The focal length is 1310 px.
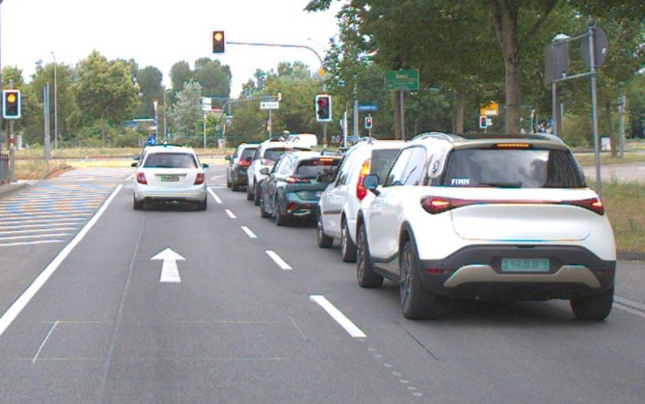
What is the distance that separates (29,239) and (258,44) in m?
30.1

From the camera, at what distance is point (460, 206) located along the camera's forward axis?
11.5 m

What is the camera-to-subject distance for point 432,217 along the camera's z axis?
1159 cm

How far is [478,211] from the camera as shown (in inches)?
453

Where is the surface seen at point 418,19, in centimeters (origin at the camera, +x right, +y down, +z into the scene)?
(218, -398, 3016)

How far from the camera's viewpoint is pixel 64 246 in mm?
19450

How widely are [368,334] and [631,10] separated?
40.5 feet

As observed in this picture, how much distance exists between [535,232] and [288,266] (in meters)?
5.87

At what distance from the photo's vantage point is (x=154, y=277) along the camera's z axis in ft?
49.0

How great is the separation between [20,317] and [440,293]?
3.72 meters

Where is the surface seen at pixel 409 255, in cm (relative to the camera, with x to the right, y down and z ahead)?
(79, 47, 1220)

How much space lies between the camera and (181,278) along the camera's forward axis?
15120 millimetres

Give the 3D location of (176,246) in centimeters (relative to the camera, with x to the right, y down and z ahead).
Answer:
(-222, 64, 1983)

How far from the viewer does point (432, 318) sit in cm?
1192

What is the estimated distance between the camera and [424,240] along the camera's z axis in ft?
38.0

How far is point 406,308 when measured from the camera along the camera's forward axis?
12.5m
